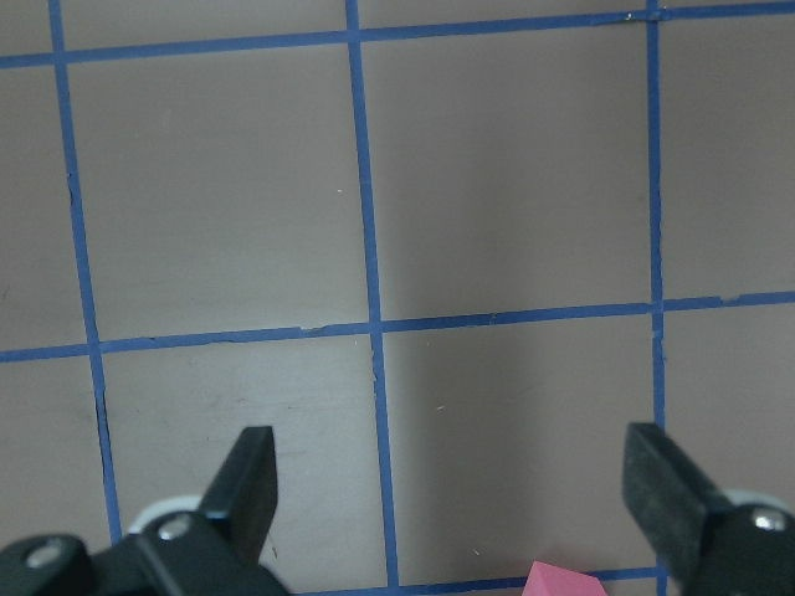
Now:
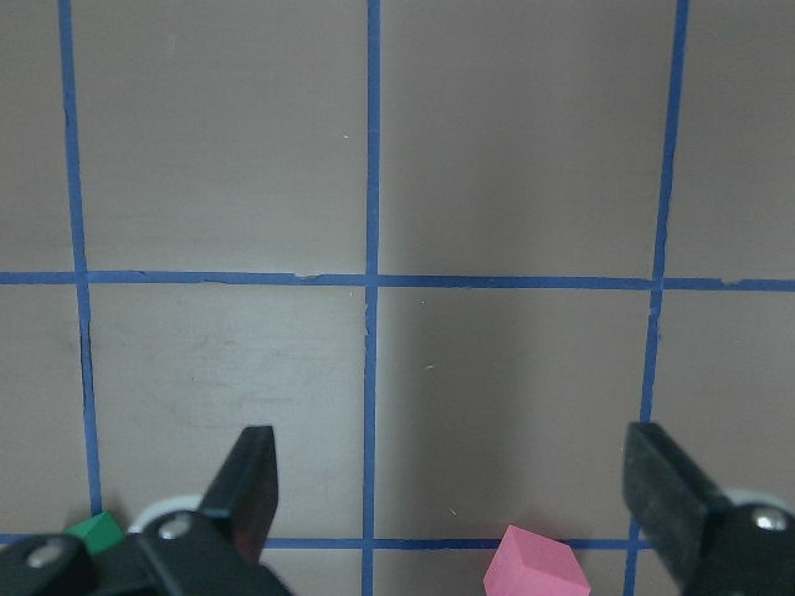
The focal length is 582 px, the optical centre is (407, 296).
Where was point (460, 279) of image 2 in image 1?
[462, 319]
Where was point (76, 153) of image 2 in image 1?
[82, 229]
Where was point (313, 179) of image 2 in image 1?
[311, 234]
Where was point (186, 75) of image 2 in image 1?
[183, 146]
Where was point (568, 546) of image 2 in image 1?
[596, 579]
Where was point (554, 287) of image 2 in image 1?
[556, 318]
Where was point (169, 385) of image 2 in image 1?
[185, 447]
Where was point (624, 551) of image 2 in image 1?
[653, 580]
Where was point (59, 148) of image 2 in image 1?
[65, 226]
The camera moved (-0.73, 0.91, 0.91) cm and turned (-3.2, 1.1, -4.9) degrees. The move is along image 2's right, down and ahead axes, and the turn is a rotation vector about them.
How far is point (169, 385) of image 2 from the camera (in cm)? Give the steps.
Same point in image 1: (185, 447)
Lens distortion: small
With the camera's turn undone = (185, 447) rotated by (3.2, -1.1, 4.9) degrees = (164, 394)
Disparity in y = 394 - 385 = 9 px, too small to triangulate
Estimated depth: about 49.4 cm
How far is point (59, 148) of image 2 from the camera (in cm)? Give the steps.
Same point in image 1: (65, 226)
Lens distortion: small
With the camera's turn undone = (65, 226) rotated by (3.2, -1.1, 4.9) degrees = (55, 162)
Disparity in y = 162 - 148 = 14 px
Pixels from centre = 162 - 296 = -134 px
Depth = (focal length * move down - pixels from centre * move ahead) / disparity = (582 * 0.91 - (-134) * 0.91) / 14 = (529.62 - (-121.94)) / 14 = 651.56 / 14 = 46.5 cm
